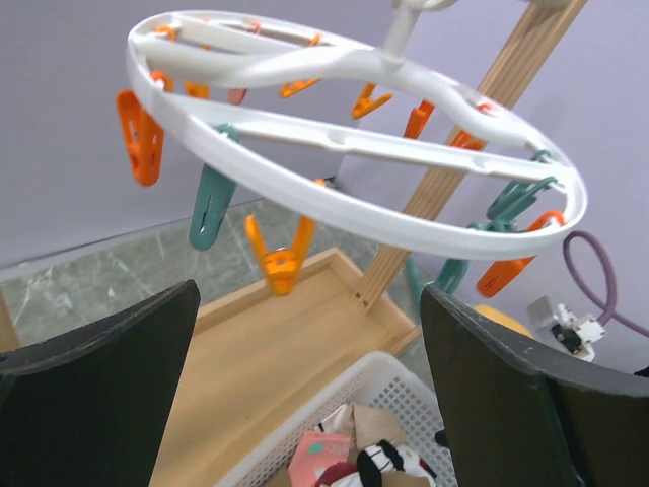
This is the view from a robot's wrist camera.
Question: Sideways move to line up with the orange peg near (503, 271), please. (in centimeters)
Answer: 12.2 cm right, more or less.

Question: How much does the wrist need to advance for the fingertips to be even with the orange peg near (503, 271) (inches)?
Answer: Still 2.8 in.

